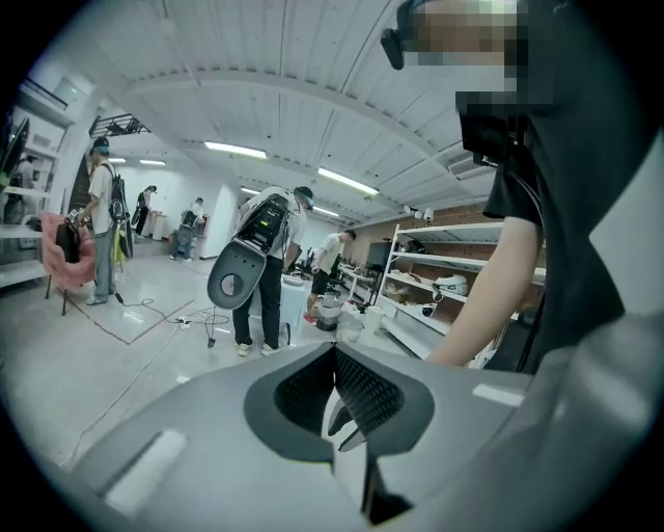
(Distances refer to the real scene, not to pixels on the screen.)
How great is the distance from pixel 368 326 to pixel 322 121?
133.01 inches

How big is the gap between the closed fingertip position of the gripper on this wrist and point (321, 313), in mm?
2155

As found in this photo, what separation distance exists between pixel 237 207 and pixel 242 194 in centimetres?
54.7

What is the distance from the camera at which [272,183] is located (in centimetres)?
466.0

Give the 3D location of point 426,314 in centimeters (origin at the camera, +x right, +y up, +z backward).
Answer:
(135.6, -68.9, -200.4)

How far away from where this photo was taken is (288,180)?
416.6 centimetres

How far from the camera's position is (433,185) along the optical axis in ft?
8.363

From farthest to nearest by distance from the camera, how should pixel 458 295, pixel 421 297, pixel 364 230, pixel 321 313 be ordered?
pixel 364 230 > pixel 421 297 > pixel 321 313 > pixel 458 295

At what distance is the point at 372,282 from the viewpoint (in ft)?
13.670

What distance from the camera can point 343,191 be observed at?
4146mm

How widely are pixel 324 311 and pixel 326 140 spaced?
2750 millimetres

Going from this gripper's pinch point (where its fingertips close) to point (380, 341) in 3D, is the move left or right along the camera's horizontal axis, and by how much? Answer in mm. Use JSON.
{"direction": "right", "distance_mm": 788}

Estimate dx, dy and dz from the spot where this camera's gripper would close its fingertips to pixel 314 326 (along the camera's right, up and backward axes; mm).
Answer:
(-274, -860, -2162)

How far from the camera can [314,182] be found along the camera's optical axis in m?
3.954

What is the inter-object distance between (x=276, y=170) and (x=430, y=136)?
11.993 ft

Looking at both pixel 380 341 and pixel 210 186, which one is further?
pixel 210 186

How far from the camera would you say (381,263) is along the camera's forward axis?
3.727 m

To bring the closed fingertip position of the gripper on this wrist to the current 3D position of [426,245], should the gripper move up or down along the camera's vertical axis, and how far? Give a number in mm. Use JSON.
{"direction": "up", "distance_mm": 470}

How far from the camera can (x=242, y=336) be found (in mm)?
1293

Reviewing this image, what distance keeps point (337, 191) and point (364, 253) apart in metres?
2.261

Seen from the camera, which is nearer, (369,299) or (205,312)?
(205,312)

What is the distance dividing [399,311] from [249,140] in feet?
15.596

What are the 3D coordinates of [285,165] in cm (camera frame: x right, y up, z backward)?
(-105.6, 228.1, -311.6)

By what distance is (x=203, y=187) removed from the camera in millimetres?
3488

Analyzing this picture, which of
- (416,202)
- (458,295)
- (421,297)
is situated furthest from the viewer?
(416,202)

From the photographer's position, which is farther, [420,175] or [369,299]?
[369,299]

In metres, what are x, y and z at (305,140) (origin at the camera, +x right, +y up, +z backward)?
(-0.477, 2.227, -2.322)
